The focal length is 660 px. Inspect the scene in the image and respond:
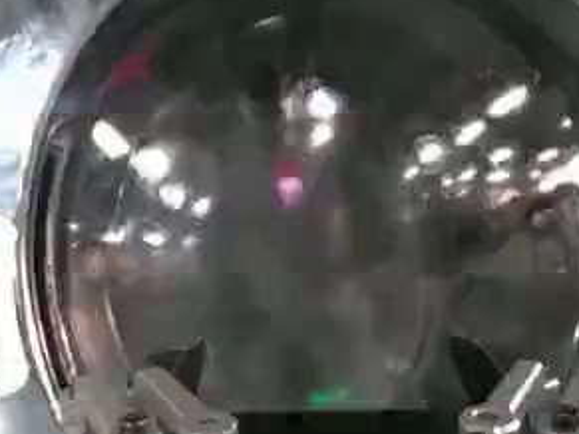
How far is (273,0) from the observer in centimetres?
43.1

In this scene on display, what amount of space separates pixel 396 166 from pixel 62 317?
22.9cm

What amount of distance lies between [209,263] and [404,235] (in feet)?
0.421

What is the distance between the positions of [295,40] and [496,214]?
18.0cm

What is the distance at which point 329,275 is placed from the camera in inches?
16.62

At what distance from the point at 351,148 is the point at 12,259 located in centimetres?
21.6

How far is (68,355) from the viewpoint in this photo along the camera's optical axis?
372 millimetres

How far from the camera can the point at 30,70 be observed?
1.247 ft

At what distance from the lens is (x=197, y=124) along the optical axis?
1.382ft

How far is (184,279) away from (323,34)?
0.610 ft

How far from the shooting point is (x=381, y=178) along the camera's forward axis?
1.424 feet

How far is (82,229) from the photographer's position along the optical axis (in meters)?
0.399

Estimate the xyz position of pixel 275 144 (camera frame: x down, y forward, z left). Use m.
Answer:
(-0.047, 0.425, 0.009)

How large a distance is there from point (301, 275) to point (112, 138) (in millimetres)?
146

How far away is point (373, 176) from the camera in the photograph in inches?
17.05

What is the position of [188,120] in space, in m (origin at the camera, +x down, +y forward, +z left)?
(-0.062, 0.421, 0.065)

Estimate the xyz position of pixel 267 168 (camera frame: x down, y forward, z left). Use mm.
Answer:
(-31, 423, 14)

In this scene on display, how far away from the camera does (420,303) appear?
1.411 ft
